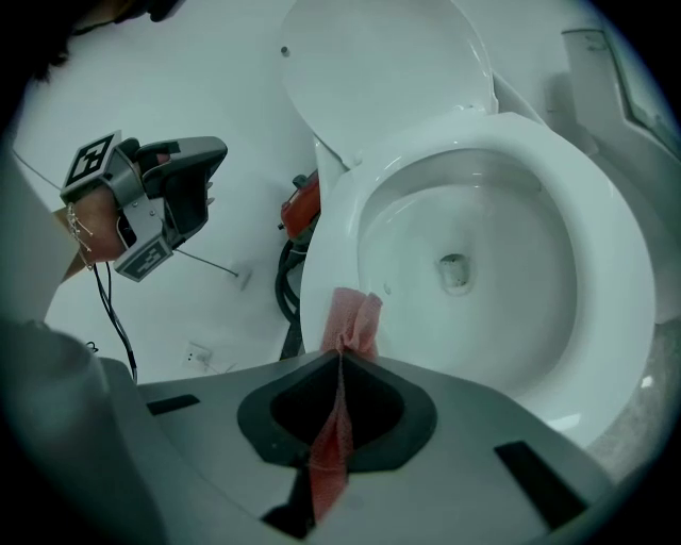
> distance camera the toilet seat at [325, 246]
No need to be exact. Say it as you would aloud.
eight inches
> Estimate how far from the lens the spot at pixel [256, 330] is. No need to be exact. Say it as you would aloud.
twenty-three inches
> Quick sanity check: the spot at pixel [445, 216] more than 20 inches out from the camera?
no
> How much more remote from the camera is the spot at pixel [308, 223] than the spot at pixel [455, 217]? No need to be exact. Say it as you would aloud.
nine inches
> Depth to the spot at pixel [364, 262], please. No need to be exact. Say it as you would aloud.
eleven inches
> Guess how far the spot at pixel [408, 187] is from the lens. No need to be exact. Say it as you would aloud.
eleven inches
